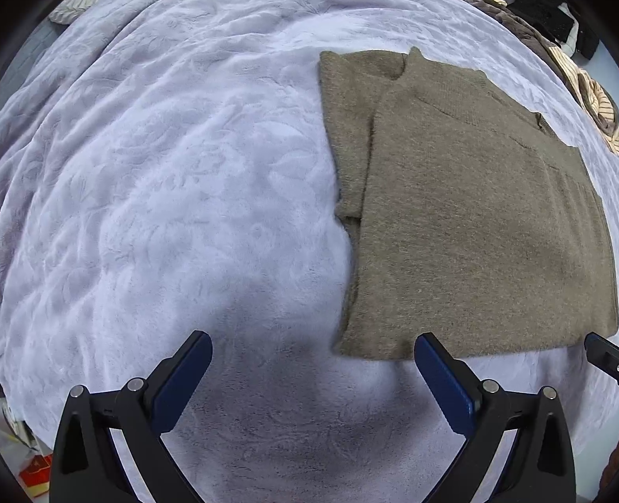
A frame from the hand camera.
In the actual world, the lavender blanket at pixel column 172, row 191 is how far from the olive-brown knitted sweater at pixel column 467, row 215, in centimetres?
about 20.7 cm
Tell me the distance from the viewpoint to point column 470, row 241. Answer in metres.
about 0.138 m
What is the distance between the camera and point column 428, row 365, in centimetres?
about 9.1 cm
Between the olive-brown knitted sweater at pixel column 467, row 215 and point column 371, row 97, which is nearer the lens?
the olive-brown knitted sweater at pixel column 467, row 215
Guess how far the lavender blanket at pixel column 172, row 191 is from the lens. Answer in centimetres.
about 15.0 cm
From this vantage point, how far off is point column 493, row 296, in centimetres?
about 13.1 cm
